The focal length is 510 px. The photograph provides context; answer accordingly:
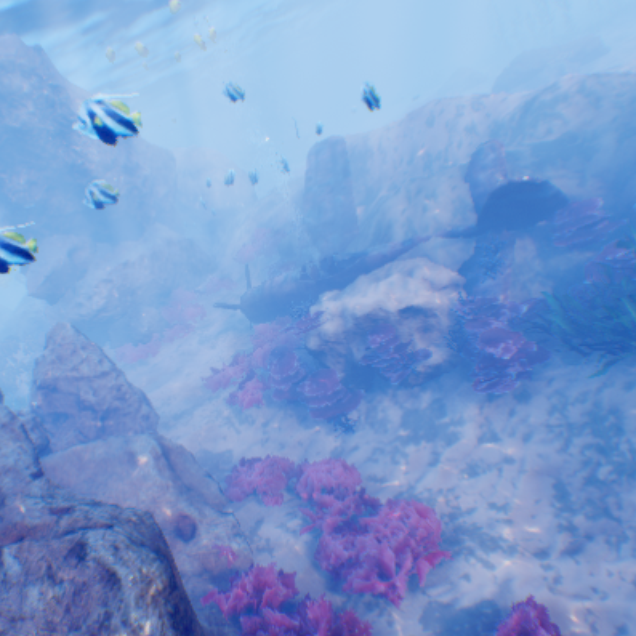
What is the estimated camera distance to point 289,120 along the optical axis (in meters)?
58.3

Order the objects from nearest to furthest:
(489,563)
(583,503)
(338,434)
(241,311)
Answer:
(489,563), (583,503), (338,434), (241,311)

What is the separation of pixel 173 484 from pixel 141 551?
487 cm

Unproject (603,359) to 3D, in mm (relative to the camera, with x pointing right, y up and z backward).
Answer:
(5263, -814, -10420)

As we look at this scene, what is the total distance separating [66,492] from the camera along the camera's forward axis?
6547 mm

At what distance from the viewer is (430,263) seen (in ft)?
45.9

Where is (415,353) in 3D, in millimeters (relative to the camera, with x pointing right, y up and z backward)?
(2239, -870, -12641)

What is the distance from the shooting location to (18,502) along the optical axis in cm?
611

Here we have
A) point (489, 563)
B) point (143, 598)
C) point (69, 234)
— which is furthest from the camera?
point (69, 234)

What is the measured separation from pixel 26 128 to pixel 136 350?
31.9ft

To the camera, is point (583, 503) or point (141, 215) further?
point (141, 215)

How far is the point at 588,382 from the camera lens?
33.6ft

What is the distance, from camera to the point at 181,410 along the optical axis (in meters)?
15.3

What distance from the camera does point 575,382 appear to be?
1041 cm

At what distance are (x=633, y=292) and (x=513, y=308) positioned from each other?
7.21 feet

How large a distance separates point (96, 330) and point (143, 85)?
29.7 m

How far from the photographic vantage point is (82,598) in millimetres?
4653

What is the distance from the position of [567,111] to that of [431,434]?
981cm

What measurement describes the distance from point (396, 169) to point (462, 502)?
13485 millimetres

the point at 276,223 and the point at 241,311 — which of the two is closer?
the point at 241,311

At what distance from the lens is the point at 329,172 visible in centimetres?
1956

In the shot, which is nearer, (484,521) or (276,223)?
(484,521)

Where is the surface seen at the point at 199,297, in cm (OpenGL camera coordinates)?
(-584, 97, -2424)
